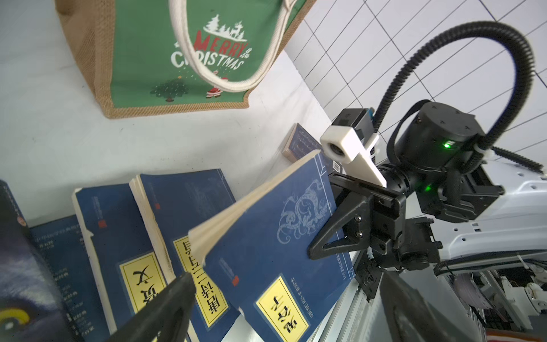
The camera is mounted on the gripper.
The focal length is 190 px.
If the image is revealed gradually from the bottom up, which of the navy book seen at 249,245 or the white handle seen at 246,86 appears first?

the navy book

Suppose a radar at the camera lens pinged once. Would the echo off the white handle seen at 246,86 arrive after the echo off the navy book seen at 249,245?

yes

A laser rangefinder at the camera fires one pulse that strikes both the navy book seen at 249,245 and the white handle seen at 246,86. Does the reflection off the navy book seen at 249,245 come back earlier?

yes

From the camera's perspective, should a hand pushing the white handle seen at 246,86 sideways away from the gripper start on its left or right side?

right

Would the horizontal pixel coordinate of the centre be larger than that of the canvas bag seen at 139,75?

yes

